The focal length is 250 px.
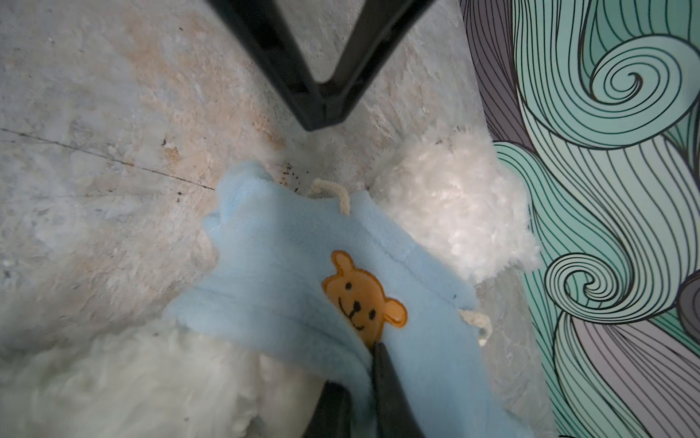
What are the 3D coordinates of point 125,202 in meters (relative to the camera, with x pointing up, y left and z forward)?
(0.006, 0.115, 0.120)

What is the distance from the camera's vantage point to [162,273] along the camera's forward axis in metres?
0.124

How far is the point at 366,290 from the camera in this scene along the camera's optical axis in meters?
0.107

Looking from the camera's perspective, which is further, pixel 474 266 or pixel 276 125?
pixel 276 125

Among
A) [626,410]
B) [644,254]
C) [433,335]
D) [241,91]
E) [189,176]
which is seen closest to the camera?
[433,335]

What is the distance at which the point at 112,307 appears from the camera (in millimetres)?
111

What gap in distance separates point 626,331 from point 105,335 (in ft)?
2.081

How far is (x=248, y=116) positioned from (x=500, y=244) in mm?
180

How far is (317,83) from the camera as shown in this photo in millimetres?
67

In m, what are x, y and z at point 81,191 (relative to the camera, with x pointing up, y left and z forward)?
(0.010, 0.126, 0.111)

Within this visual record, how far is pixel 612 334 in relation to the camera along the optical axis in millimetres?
415

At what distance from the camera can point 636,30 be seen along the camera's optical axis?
0.355 m

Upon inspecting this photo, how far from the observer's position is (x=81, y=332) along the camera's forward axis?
104 mm

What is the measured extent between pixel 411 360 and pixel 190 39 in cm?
20.7

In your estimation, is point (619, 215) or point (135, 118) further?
point (619, 215)

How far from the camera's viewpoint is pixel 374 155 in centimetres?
24.4

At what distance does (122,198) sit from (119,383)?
0.077 meters

